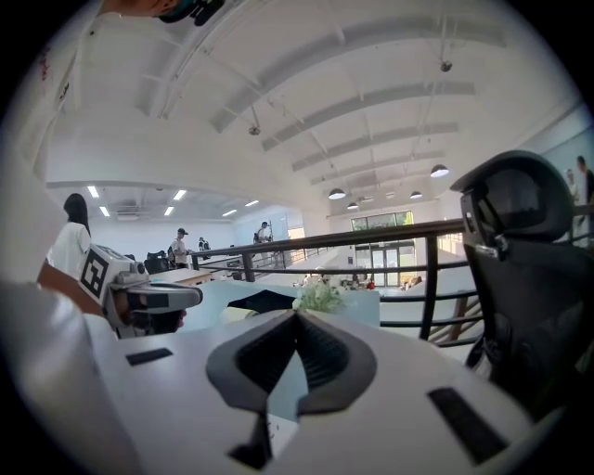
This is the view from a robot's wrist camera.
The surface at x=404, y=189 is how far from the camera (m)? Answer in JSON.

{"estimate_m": 5.01}

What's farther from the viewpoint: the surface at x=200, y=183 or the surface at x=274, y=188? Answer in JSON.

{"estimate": "surface at x=274, y=188"}

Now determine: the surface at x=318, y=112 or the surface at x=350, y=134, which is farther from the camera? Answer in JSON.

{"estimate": "surface at x=350, y=134"}

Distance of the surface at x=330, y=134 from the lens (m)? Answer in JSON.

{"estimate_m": 3.28}

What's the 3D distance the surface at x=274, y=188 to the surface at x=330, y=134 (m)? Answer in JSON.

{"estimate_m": 2.26}

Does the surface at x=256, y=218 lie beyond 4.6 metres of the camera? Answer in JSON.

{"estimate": true}

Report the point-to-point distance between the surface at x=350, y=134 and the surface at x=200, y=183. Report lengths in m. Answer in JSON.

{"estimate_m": 3.97}

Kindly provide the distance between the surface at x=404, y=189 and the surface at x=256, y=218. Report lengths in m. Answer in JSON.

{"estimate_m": 6.48}

